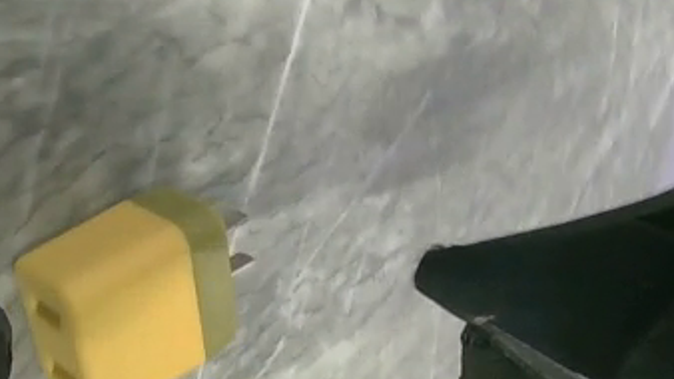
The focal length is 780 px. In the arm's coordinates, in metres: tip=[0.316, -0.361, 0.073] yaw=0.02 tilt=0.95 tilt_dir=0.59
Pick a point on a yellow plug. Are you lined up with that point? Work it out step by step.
Yellow plug: at (128, 296)
Spot straight below the gripper: (120, 281)
Error right in the picture ≈ 0.001 m
Error up in the picture ≈ -0.003 m
Picture right, in the arm's axes = (cos(yaw), sin(yaw)) = (cos(0.02), sin(0.02)) = (1.000, 0.020)
Picture up, in the arm's axes = (-sin(yaw), cos(yaw)) = (-0.020, 1.000)
Move = error right · picture right + error up · picture up = 0.001 · (1.000, 0.020) + (-0.003) · (-0.020, 1.000) = (0.001, -0.003) m
New position = tip + move = (0.316, -0.361) + (0.001, -0.003) = (0.317, -0.364) m
Length of the move = √(0.001² + (-0.003)²) = 0.003 m
Lined up (within 0.02 m)? 0.003 < 0.02, so yes
